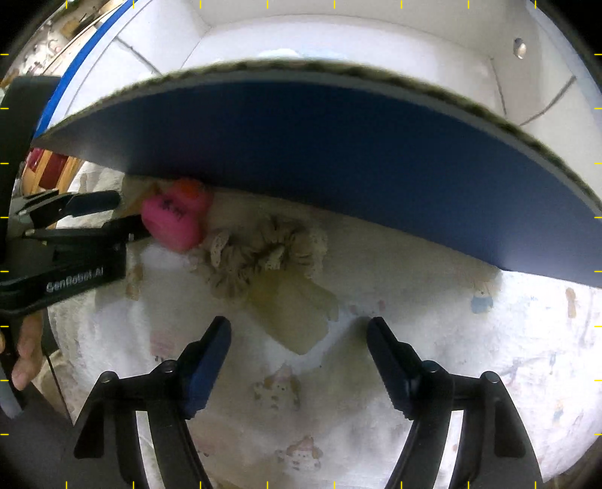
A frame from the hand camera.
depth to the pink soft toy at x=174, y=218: 0.12 m
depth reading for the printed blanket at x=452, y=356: 0.11 m
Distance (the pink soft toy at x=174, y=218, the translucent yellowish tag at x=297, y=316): 0.09 m
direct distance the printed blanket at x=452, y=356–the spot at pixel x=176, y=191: 0.19 m
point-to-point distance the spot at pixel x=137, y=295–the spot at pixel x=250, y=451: 0.14 m
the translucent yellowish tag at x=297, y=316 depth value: 0.12 m
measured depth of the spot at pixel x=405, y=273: 0.12 m
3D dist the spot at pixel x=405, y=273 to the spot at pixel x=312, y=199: 0.07 m
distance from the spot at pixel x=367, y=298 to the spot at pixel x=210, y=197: 0.12 m
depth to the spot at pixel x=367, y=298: 0.12 m
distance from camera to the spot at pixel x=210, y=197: 0.14 m
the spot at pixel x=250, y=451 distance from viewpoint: 0.11 m
